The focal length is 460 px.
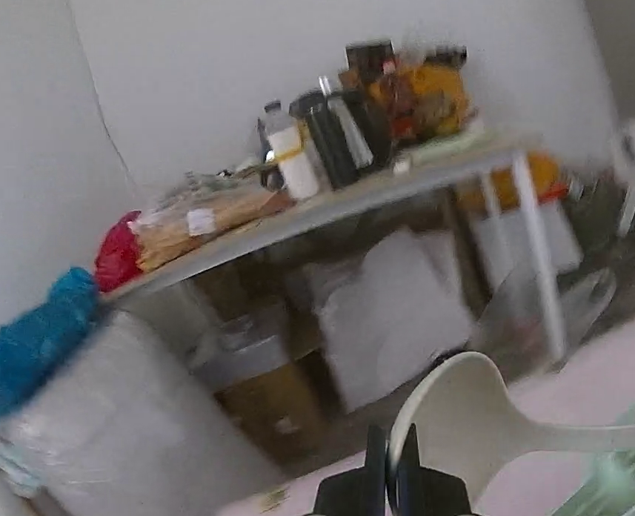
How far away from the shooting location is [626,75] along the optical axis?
1.644m

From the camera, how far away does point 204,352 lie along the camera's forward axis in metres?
1.355

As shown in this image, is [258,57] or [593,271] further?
[258,57]

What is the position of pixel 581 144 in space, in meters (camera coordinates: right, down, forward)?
(1.283, -0.617, 1.964)

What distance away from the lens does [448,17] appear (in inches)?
73.65

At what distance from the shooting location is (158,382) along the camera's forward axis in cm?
88.4

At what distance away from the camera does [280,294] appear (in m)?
1.735

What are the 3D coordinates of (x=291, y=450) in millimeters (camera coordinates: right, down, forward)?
(-94, 589, 1324)

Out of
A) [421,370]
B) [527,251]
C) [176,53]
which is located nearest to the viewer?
[421,370]

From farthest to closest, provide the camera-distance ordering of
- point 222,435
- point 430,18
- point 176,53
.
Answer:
point 176,53, point 430,18, point 222,435

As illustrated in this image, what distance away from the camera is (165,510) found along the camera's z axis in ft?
2.611

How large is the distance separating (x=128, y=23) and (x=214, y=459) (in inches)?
89.53

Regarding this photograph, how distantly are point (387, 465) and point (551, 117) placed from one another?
227.9cm

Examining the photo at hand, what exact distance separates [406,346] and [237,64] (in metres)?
1.567

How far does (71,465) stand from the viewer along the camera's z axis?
2.439ft

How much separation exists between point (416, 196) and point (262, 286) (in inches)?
28.68

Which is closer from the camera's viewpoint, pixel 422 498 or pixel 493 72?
pixel 422 498

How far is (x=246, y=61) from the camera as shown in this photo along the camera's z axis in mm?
2080

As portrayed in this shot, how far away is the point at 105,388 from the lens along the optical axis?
824 mm

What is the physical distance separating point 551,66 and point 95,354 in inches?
85.91

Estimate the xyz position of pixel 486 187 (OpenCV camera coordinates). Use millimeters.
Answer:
(532, -237, 1383)

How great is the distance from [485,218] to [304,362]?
957mm
